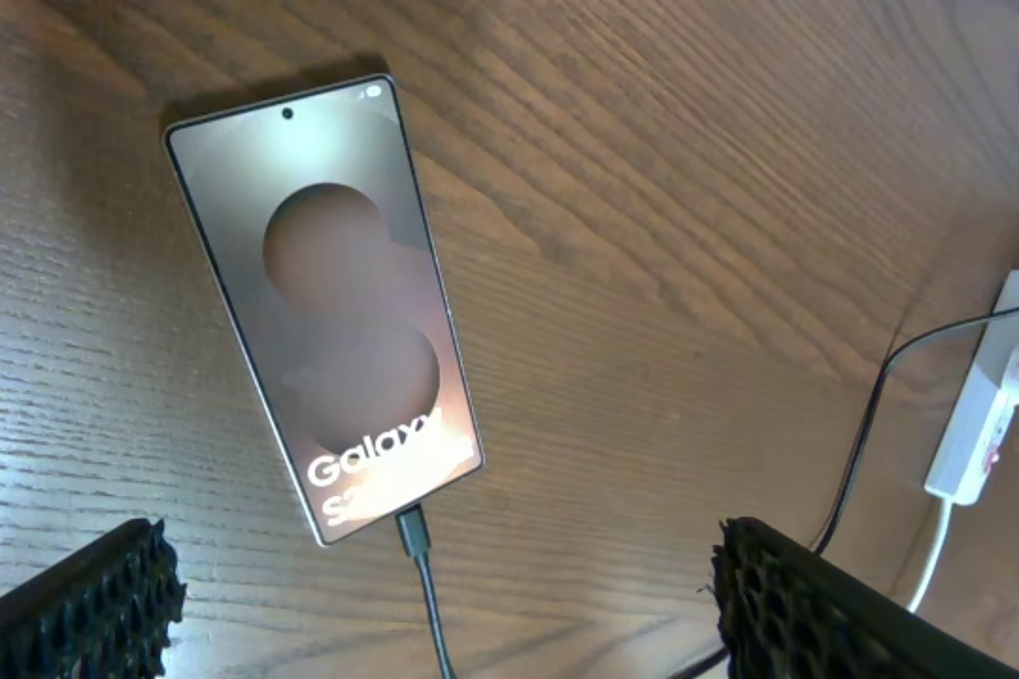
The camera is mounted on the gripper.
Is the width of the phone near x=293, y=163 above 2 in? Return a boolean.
True

